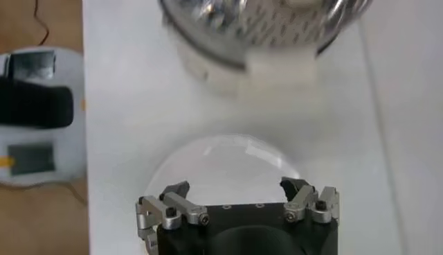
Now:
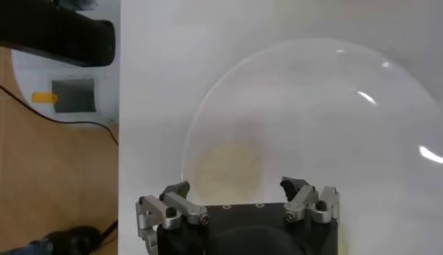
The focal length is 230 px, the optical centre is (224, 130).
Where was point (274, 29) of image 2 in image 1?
[195, 124]
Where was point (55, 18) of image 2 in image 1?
[14, 94]
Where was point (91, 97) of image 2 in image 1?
[49, 157]
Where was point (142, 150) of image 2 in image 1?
[106, 220]
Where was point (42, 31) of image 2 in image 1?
[1, 107]
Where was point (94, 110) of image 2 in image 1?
[53, 169]
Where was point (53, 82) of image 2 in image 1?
[9, 146]
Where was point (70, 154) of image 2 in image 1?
[26, 213]
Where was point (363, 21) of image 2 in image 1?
[252, 115]
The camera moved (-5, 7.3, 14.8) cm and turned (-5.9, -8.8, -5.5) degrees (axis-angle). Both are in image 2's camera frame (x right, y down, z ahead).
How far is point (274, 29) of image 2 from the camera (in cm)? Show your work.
In image 1: (195, 124)
Lens distortion: small
With the camera's turn undone = (195, 124) rotated by (5.9, 8.8, 5.5) degrees = (232, 99)
Disparity in y = 99 − 29 = 70 px
Pixels from centre = 99 − 130 = -31 px
Depth = (focal length × move down − pixels from centre × move ahead) / disparity = (230 × 7.3 − (-31) × 14.8) / 70 = (1679 − (-458.8)) / 70 = 2137.8 / 70 = 30.5 cm
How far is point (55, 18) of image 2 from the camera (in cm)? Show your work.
In image 1: (14, 94)
Lens distortion: small
With the camera's turn undone = (14, 94) rotated by (5.9, 8.8, 5.5) degrees = (72, 58)
Disparity in y = 58 − 18 = 40 px
Pixels from centre = 58 − 130 = -72 px
Depth = (focal length × move down − pixels from centre × move ahead) / disparity = (230 × 7.3 − (-72) × 14.8) / 40 = (1679 − (-1065.6)) / 40 = 2744.6 / 40 = 68.6 cm
